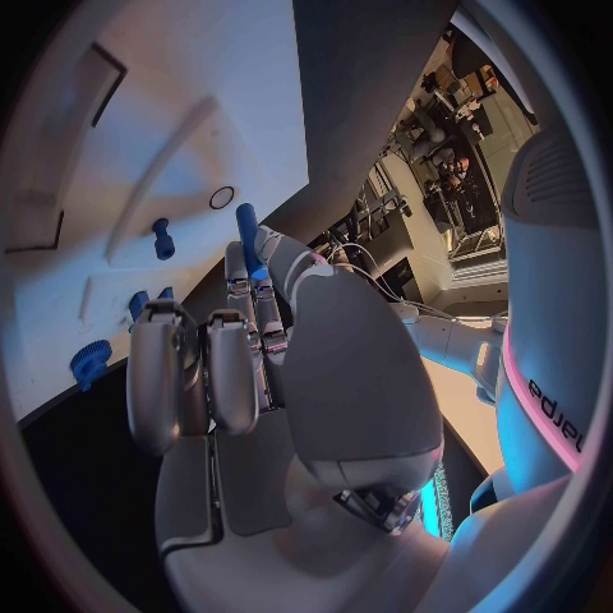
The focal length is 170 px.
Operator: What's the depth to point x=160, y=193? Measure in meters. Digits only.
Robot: 0.072
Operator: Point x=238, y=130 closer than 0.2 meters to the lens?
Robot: yep
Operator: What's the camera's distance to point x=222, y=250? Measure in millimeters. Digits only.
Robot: 206
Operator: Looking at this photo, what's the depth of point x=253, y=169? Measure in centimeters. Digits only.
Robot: 12.0
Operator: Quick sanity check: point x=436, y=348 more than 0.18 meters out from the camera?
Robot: yep
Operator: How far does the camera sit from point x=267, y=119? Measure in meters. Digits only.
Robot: 0.087
